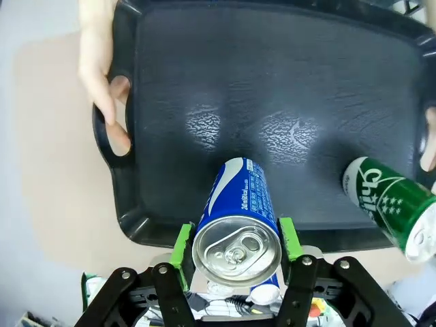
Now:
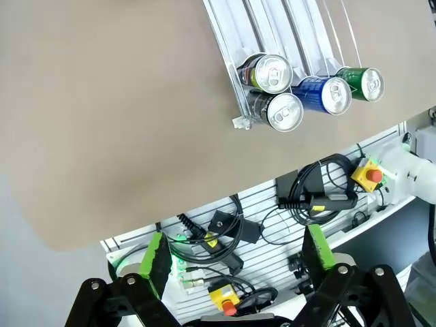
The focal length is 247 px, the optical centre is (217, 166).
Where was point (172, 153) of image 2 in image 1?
[147, 250]
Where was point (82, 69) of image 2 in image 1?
[99, 163]
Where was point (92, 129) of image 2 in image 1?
[96, 208]
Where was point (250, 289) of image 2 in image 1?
out of view
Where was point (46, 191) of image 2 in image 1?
[52, 224]
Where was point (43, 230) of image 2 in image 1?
[41, 243]
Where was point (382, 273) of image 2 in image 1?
on the gripper
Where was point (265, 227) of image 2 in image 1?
[210, 305]
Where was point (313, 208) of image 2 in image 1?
[252, 310]
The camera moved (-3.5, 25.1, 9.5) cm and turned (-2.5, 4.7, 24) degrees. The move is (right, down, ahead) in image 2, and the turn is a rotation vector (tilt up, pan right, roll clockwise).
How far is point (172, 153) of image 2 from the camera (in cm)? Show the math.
Same point in image 1: (147, 250)
Lens distortion: too large to triangulate
Depth by eye ≈ 43.5 cm
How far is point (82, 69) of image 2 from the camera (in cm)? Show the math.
Same point in image 1: (99, 163)
Lens distortion: too large to triangulate
Depth by eye ≈ 35.9 cm
